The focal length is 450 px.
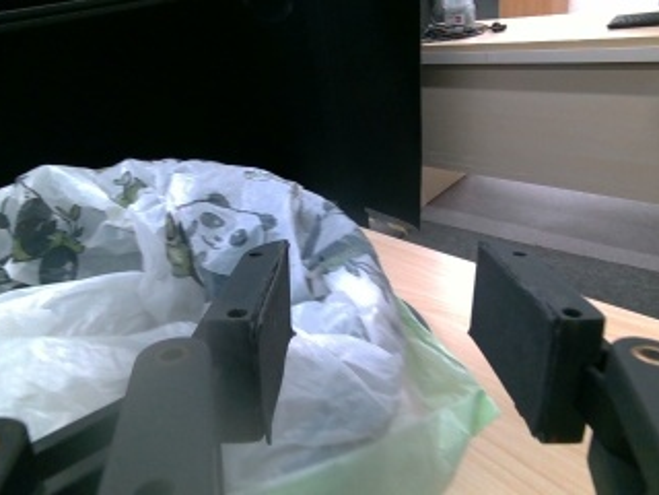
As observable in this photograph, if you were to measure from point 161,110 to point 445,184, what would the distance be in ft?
4.62

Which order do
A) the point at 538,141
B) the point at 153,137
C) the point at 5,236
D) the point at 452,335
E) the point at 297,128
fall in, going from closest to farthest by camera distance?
the point at 5,236, the point at 452,335, the point at 153,137, the point at 538,141, the point at 297,128

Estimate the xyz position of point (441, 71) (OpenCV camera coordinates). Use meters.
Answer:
(0.420, -0.657, 1.650)

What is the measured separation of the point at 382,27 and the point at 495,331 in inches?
57.31

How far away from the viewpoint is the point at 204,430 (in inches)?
2.11

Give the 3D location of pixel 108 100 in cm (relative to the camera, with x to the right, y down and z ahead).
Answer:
(-59.5, -39.7, 121.4)

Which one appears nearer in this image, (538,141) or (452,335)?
(452,335)

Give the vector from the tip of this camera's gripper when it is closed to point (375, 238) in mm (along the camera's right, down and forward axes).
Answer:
(61, -23, 592)

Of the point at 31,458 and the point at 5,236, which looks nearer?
the point at 31,458

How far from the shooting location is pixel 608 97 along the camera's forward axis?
1307 millimetres

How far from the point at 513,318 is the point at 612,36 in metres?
1.54

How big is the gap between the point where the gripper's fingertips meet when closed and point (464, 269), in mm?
514

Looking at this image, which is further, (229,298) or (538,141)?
(538,141)

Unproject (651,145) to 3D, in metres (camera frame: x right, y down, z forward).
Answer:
(0.956, -0.302, 1.287)

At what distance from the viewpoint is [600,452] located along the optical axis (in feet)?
0.23

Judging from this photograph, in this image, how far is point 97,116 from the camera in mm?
1203

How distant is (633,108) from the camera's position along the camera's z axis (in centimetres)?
127.4

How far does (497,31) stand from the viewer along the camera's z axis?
165.0 cm

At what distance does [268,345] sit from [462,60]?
67.17 inches

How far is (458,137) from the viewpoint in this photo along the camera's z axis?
173.3cm

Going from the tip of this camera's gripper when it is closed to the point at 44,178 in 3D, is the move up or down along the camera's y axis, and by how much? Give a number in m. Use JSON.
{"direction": "up", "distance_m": 0.044}

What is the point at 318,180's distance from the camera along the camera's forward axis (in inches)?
71.66

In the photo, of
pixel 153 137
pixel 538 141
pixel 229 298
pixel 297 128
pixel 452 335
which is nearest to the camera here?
pixel 229 298

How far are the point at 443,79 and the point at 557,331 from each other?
1755 millimetres

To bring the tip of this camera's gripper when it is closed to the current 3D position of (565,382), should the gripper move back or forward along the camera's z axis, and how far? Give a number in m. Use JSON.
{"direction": "back", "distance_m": 0.039}

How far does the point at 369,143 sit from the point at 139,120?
767 millimetres

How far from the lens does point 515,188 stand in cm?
210.5
